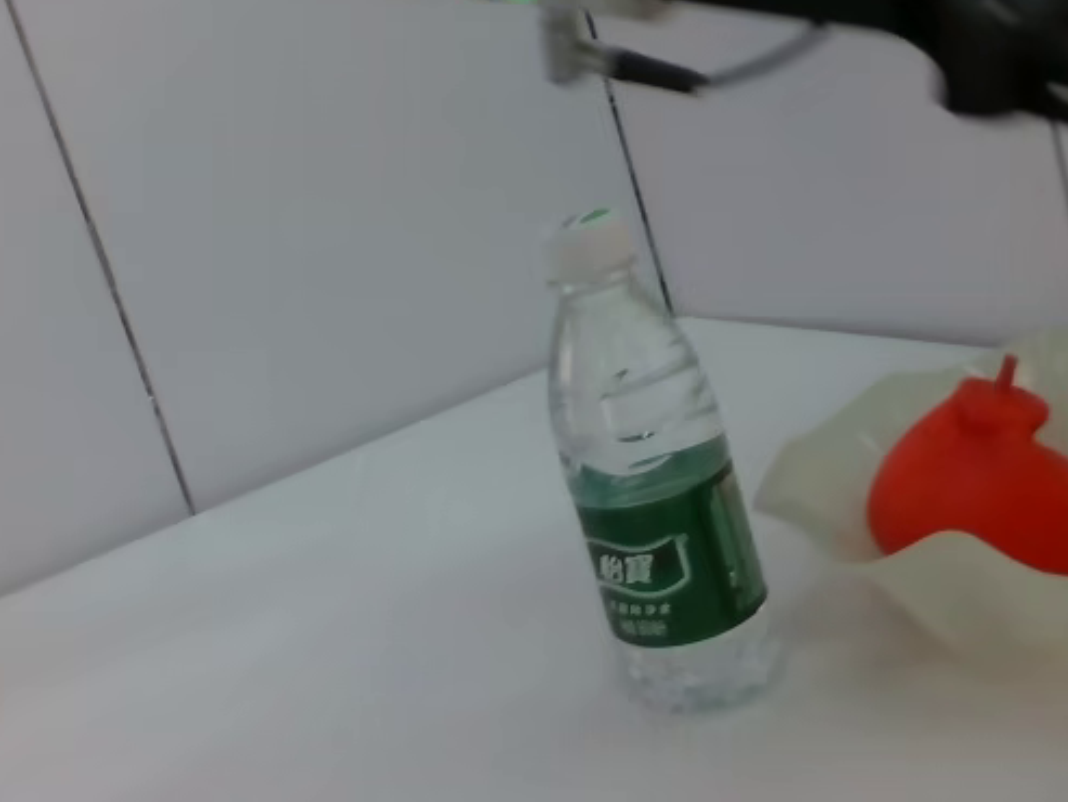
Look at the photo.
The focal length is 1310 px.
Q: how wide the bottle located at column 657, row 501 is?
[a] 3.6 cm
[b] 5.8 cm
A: [b] 5.8 cm
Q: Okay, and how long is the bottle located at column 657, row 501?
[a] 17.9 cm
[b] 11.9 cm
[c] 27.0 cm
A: [a] 17.9 cm
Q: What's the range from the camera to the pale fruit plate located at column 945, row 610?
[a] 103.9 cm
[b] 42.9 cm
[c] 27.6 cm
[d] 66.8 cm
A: [b] 42.9 cm
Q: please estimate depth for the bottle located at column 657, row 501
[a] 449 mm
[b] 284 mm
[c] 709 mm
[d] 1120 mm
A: [a] 449 mm
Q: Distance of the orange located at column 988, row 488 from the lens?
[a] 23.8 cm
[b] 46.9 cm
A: [b] 46.9 cm
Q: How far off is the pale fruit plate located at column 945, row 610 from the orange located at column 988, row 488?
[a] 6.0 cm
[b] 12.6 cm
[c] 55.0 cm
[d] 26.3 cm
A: [a] 6.0 cm
